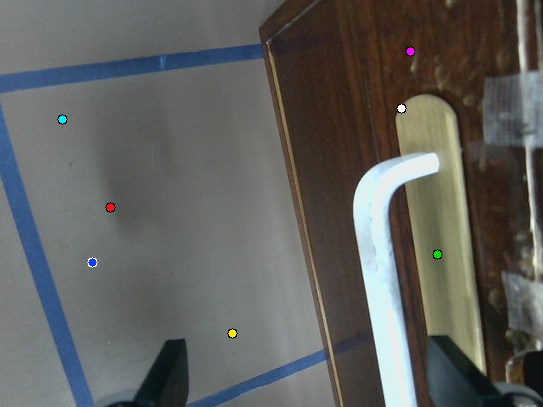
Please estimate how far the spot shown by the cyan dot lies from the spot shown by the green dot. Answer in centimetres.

About 22.1 cm.

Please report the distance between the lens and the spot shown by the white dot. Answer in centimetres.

About 15.4 cm.

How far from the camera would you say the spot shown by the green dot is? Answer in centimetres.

About 15.5 cm.

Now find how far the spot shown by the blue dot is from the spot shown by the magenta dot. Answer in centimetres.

About 21.9 cm.

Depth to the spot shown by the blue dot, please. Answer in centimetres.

About 25.2 cm.

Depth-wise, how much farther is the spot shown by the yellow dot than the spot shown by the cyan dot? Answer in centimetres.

About 5.3 cm.

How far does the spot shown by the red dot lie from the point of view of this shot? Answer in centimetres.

About 25.2 cm.

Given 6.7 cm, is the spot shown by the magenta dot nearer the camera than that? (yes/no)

No.

